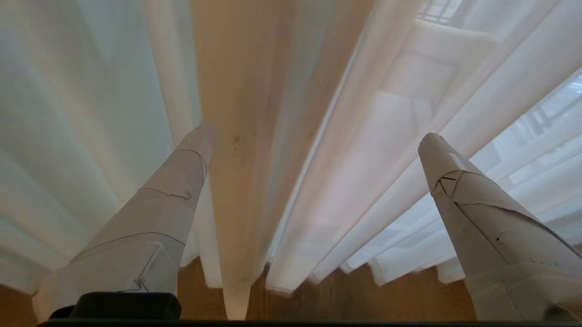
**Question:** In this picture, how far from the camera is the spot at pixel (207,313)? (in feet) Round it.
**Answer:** roughly 4ft

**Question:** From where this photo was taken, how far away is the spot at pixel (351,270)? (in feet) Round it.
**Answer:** roughly 4ft

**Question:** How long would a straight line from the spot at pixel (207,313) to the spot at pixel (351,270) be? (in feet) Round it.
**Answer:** roughly 2ft

